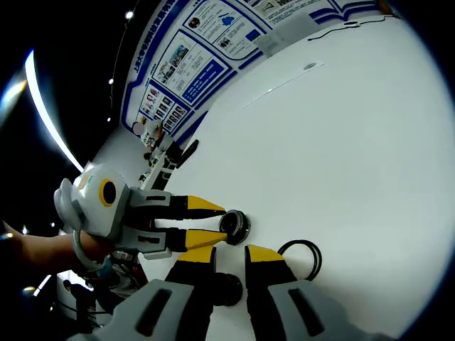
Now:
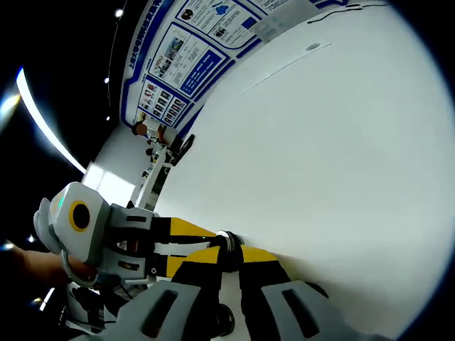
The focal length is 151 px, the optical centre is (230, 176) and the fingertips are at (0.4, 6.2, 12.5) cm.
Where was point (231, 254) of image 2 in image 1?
[238, 232]
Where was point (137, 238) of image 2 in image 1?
[155, 216]
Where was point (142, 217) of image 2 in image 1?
[161, 196]
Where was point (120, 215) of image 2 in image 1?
[139, 196]
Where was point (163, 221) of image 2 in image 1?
[180, 199]
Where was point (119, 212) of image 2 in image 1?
[138, 193]
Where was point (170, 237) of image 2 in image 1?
[187, 212]
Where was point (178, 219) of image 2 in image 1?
[194, 197]
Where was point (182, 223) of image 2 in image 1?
[197, 200]
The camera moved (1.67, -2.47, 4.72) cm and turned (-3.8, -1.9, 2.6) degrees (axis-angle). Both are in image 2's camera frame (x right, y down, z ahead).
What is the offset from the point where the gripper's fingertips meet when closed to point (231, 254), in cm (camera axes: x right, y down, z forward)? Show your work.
In image 1: (238, 232)
Lens distortion: too large to triangulate
Depth by eye ≈ 12.3 cm
Right of the camera ≈ 0.1 cm
Down from the camera ≈ 7.0 cm
Offset = (right, down, depth) − fingertips = (0.1, 7.0, 12.3) − (0.4, 6.2, 12.5) = (-0.3, 0.8, -0.2) cm
Between the fingers? yes
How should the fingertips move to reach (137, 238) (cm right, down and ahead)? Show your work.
In image 1: (155, 216)
Lens distortion: too large to triangulate
Depth by eye ≈ 13.5 cm
Right of the camera ≈ -10.3 cm
Down from the camera ≈ 6.9 cm
Offset = (right, down, depth) − fingertips = (-10.3, 6.9, 13.5) − (0.4, 6.2, 12.5) = (-10.7, 0.7, 1.0) cm
Between the fingers? no
